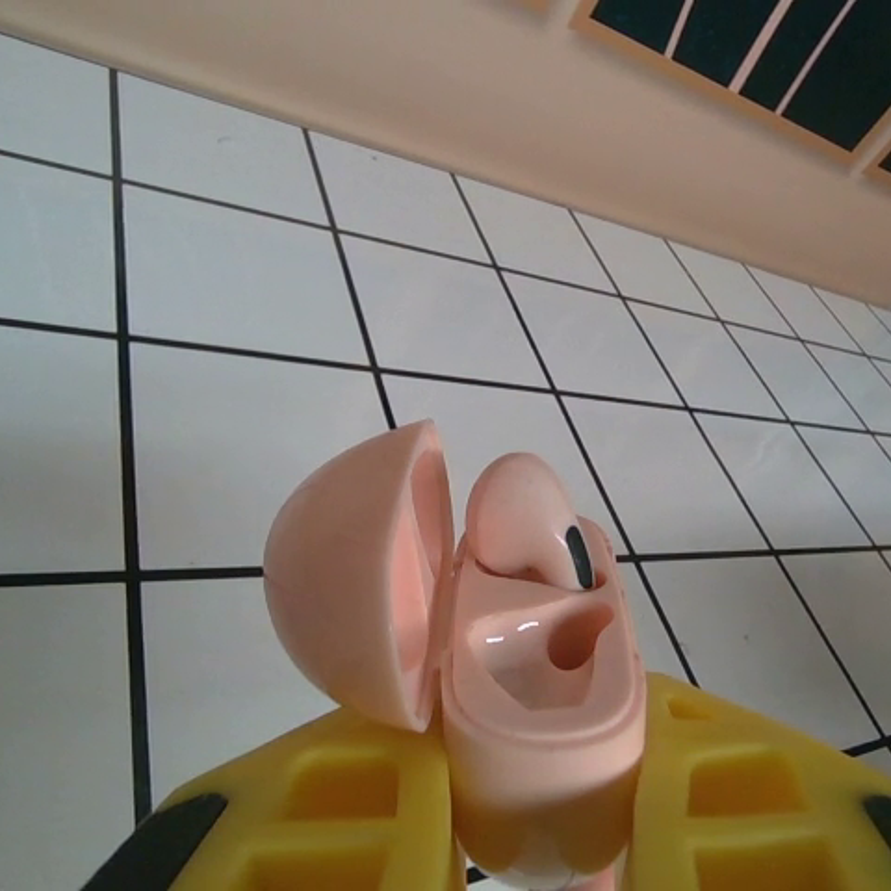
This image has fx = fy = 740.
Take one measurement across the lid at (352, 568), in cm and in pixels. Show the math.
Physical span ≈ 1.9 cm
Edge pixels: (263, 560), (441, 577)
Span in the image = sqrt((441 - 263)^2 + (577 - 560)^2) = 179 px
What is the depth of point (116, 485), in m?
0.229
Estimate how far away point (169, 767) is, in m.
0.186
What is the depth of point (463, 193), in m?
0.477
